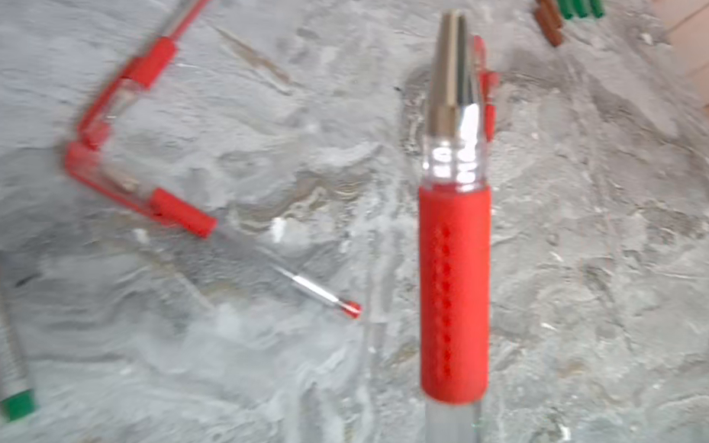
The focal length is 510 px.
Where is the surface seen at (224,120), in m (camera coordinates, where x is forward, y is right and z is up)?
(0.287, -0.066, 0.050)

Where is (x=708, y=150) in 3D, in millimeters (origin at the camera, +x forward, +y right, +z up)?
(570, 444, 82)

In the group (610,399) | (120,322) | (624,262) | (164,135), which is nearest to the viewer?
(120,322)

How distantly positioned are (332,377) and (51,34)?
200mm

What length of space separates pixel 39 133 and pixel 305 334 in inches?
5.64

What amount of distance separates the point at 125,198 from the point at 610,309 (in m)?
0.34

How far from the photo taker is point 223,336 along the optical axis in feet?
0.84

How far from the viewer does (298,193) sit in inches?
11.60

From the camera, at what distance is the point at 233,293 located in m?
0.26

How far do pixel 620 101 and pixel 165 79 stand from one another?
1.428ft

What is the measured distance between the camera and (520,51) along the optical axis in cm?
43.8

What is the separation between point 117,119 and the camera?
0.26 m

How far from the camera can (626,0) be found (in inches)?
22.97

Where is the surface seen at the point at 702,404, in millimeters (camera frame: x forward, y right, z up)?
(410, 304, -151)

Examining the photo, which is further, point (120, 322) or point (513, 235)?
point (513, 235)

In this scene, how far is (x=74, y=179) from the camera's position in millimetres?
248

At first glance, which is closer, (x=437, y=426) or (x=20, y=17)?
(x=437, y=426)

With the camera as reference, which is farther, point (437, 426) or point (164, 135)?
point (164, 135)

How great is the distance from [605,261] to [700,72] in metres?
0.45

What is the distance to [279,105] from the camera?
1.001 feet

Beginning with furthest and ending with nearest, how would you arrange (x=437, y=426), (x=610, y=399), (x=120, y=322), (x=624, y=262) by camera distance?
(x=624, y=262) → (x=610, y=399) → (x=120, y=322) → (x=437, y=426)

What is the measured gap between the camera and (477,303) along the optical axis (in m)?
0.07

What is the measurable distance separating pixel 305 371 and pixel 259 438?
0.109 feet
